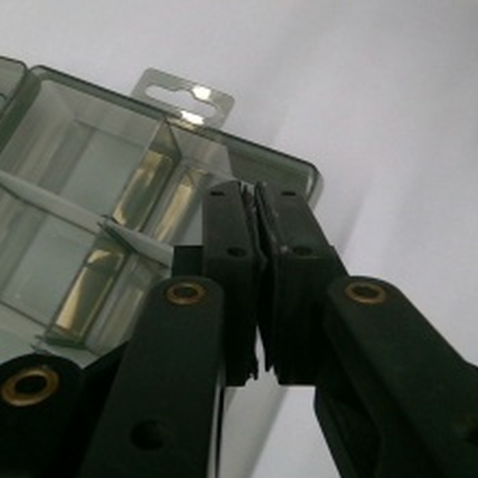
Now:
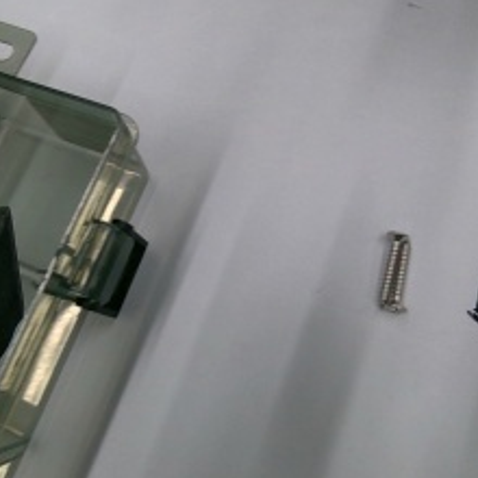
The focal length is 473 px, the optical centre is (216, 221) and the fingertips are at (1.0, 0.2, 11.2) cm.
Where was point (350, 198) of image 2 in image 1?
[473, 237]
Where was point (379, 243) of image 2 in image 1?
out of view
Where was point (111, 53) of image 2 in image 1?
[267, 107]
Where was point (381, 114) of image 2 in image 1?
out of view
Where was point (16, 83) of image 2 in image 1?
[228, 139]
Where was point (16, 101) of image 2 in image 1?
[211, 148]
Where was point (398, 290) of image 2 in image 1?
out of view
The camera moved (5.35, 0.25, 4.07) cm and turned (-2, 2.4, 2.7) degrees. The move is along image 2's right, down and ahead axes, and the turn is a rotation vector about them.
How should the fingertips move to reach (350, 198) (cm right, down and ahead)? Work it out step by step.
In image 1: (473, 237)
Lens distortion: small
Without the rotation = (473, 237) rotated by (2, -2.4, -2.7) degrees = (448, 209)
Parallax in x = 448 − 350 = 98 px
Pixels from centre = 448 − 216 = 232 px
Depth = (focal length × move right − pixels from centre × move ahead) ÷ parallax = (473 × 5.35 − 232 × 4.07) ÷ 98 = (2530.55 − 944.24) ÷ 98 = 1586.31 ÷ 98 = 16.2 cm
Right of the camera = (x − centre x) × depth ÷ focal length = (350 − 216) × 16.2 ÷ 473 = 4.6 cm
Down from the camera = (y − centre y) × depth ÷ focal length = (198 − 221) × 16.2 ÷ 473 = -0.8 cm
From the fingertips = (right, down, depth) − fingertips = (4.6, -0.8, 16.2) − (1.0, 0.2, 11.2) = (3.6, -1.0, 5.0) cm
Would closing now pinch that exact spot? no
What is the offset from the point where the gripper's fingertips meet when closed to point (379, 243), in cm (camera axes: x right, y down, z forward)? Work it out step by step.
In image 1: out of view, so can't triangulate
Estimated depth ≈ 15.6 cm
Right of the camera = (x − centre x) × depth ÷ focal length = (379 − 216) × 15.6 ÷ 473 = 5.4 cm
Down from the camera = (y − centre y) × depth ÷ focal length = (243 − 221) × 15.6 ÷ 473 = 0.7 cm
From the fingertips = (right, down, depth) − fingertips = (5.4, 0.7, 15.6) − (1.0, 0.2, 11.2) = (4.4, 0.5, 4.4) cm
Would closing now pinch that exact spot? no
